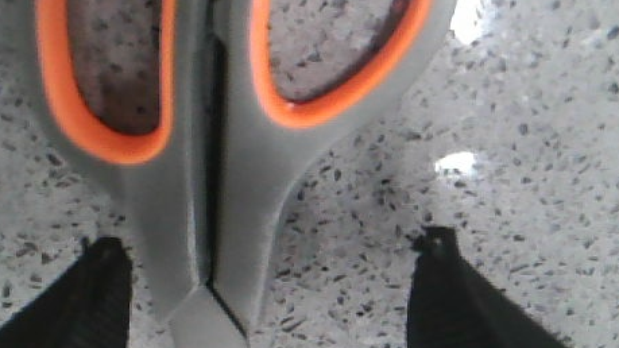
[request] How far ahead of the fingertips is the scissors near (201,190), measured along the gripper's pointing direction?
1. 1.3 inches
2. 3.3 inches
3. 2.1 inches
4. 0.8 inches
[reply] 4
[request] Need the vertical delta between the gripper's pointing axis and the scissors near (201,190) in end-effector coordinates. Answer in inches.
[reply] Up by 0.3 inches
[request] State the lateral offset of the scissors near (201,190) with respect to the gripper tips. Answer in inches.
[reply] Left by 0.5 inches
